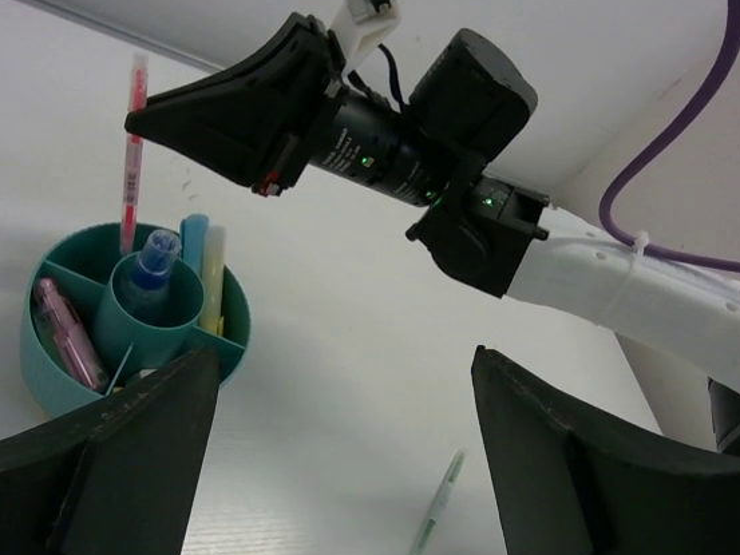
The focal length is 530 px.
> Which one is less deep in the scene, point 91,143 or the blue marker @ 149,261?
The blue marker @ 149,261, I think.
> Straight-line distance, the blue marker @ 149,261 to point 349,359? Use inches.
About 10.9in, straight-line.
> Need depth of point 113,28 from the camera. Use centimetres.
I'd say 66.1cm.
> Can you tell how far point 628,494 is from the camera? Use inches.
The camera is 2.5in from point 628,494.
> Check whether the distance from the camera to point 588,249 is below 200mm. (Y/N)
N
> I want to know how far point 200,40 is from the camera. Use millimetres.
Roughly 730mm.
